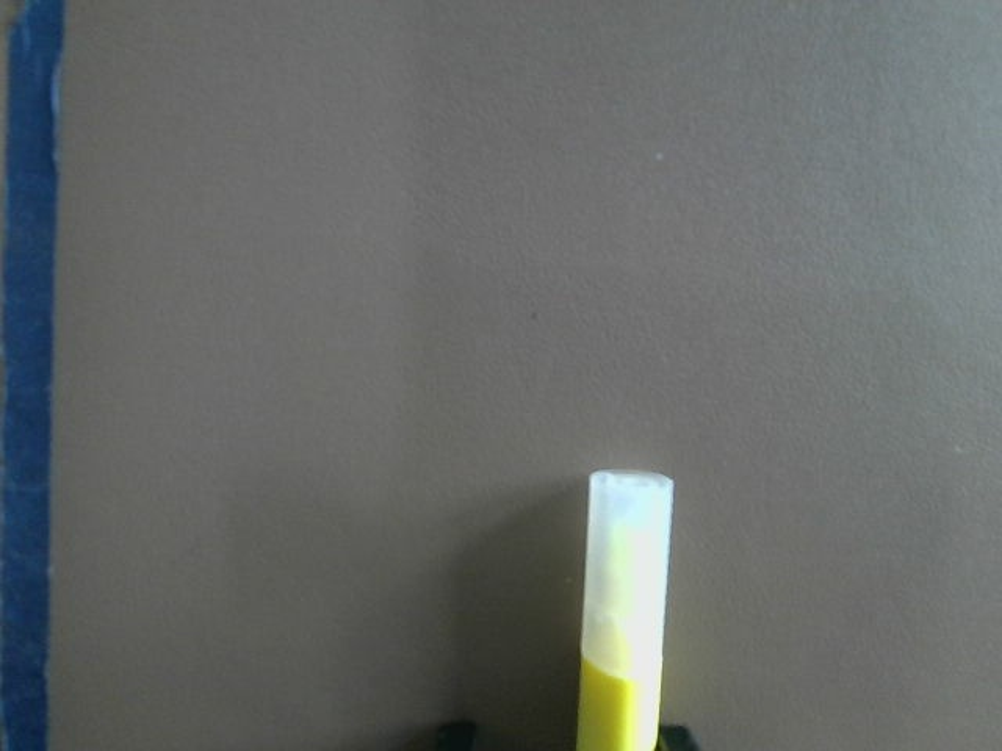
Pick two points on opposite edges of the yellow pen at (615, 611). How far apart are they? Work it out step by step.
Actual span ~ 1.5 cm
Opposite edges: (583, 610), (665, 614)
Span in pixels = sqrt((665 - 583)**2 + (614 - 610)**2) = 82 px
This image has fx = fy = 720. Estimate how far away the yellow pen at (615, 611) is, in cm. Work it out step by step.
Depth = focal length * actual span / span in pixels = 720 * 1.5 / 82 = 13.2 cm
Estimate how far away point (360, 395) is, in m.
0.140
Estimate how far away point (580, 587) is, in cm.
14.6
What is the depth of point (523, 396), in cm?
14.1
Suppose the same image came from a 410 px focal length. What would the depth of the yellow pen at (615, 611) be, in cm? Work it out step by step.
Depth = focal length * actual span / span in pixels = 410 * 1.5 / 82 = 7.5 cm
